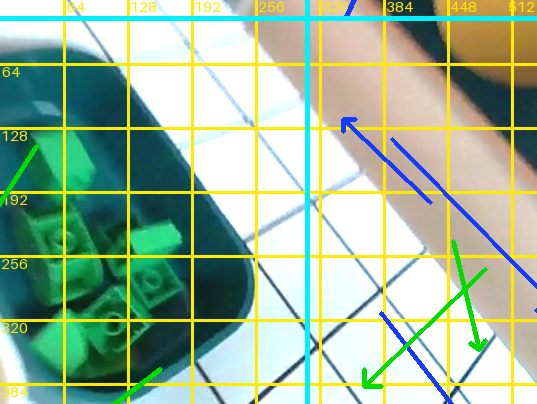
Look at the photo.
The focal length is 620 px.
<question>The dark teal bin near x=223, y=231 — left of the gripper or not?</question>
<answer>yes</answer>
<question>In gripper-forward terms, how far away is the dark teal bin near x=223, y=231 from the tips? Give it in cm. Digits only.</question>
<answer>27.6</answer>
